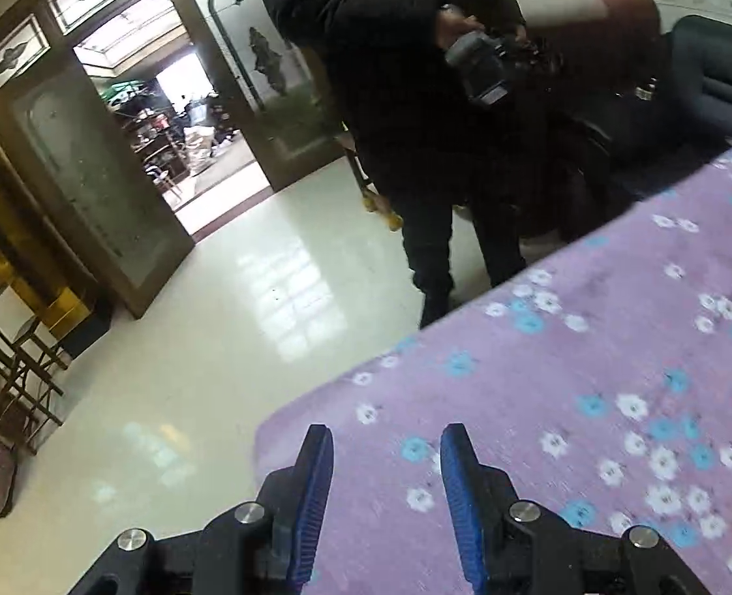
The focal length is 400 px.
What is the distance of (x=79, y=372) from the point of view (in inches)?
90.52

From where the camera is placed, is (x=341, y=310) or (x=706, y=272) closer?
(x=706, y=272)

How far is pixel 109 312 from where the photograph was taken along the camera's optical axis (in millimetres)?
2648

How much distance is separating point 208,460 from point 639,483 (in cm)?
147.0

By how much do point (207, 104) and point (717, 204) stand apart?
4.47 m

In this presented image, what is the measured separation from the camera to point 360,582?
231 millimetres

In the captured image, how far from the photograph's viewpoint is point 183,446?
1.44m

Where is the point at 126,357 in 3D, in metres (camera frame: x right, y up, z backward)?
(-1.490, -0.338, -2.147)

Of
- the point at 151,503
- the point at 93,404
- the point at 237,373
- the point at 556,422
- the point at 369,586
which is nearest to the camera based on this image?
the point at 369,586

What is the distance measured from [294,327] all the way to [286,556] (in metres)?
1.69

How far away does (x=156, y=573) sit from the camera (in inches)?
2.37

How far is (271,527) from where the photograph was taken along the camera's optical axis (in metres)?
0.07

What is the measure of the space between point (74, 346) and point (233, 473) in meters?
2.20

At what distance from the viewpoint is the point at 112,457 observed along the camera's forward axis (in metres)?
1.55

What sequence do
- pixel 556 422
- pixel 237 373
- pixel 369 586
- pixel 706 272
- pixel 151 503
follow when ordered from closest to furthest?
pixel 369 586, pixel 556 422, pixel 706 272, pixel 151 503, pixel 237 373

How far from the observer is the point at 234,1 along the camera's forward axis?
2.19m

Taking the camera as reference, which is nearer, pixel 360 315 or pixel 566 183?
pixel 566 183

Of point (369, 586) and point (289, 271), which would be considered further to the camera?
point (289, 271)

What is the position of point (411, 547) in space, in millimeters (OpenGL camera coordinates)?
(31, -174, -240)

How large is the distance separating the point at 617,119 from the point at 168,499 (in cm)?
210.8

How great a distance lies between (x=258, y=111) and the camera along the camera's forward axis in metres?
2.71

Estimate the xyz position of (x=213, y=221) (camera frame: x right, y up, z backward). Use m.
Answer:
(-1.246, 0.635, -3.085)

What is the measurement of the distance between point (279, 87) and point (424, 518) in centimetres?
304.4
